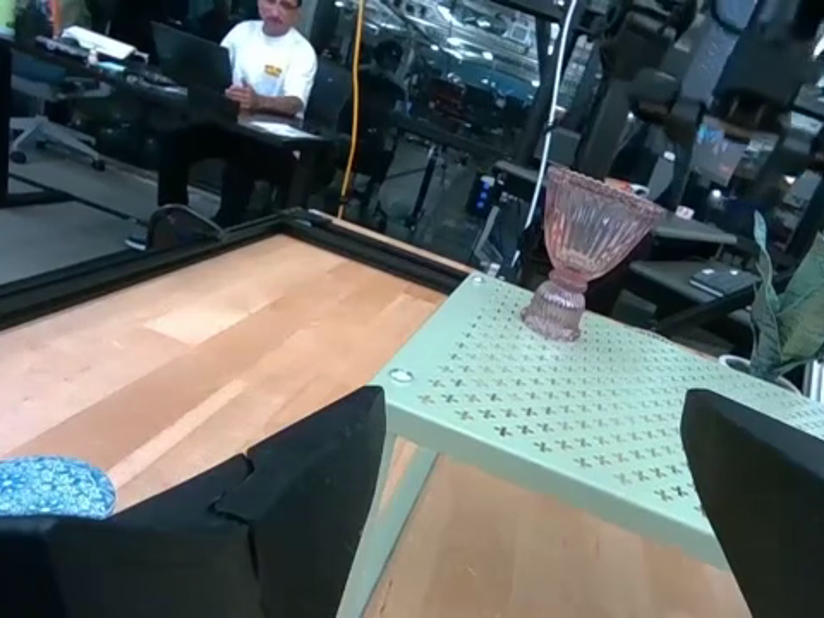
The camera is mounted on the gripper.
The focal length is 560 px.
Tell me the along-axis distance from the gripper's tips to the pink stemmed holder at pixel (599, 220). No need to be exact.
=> 20cm
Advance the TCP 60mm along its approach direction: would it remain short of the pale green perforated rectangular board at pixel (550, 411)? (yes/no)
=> Yes
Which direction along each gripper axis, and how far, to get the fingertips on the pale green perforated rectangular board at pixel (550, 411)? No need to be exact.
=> 2cm to the right, 7cm down, 11cm forward
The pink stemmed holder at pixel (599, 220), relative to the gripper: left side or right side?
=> Right
